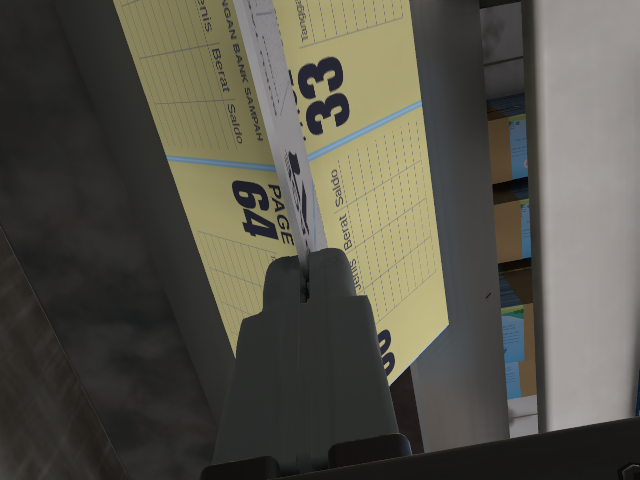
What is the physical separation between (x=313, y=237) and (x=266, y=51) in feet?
0.208

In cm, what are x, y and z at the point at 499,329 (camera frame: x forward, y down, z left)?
(43.4, 7.6, -15.3)

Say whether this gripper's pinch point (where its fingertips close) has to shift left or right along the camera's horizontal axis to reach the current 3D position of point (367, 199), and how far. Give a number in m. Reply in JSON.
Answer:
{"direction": "right", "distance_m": 0.027}

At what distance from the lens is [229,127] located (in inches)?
9.85

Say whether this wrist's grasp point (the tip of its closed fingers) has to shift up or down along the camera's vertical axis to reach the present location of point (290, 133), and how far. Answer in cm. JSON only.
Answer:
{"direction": "up", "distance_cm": 5.1}

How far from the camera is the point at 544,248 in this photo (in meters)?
0.366

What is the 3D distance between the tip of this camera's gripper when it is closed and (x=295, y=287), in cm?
2.4

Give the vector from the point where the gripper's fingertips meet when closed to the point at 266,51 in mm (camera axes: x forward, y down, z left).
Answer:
(-11, -68, 13)

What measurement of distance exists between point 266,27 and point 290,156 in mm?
42

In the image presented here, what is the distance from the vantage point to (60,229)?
398 mm

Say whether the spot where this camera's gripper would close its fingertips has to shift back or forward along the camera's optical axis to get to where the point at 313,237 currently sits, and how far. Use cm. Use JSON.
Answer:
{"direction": "forward", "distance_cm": 2.4}

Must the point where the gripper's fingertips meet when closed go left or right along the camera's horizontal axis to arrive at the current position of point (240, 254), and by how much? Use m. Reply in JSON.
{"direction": "left", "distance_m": 0.045}

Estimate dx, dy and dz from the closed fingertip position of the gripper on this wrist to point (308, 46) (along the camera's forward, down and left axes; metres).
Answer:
(0.080, -0.104, 0.004)

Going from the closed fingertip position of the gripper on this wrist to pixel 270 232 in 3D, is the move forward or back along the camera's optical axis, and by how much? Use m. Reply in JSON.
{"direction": "forward", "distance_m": 0.113}

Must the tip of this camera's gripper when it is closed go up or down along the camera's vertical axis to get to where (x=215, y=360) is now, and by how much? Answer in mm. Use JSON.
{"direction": "down", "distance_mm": 80}

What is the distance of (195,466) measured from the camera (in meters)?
0.505

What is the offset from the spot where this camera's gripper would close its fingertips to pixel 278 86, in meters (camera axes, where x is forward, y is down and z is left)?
(0.005, -0.063, 0.011)

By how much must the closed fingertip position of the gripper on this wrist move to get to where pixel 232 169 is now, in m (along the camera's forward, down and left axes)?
(0.112, -0.052, 0.044)

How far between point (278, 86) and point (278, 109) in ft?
0.062

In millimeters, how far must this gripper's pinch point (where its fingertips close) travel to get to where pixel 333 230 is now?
113
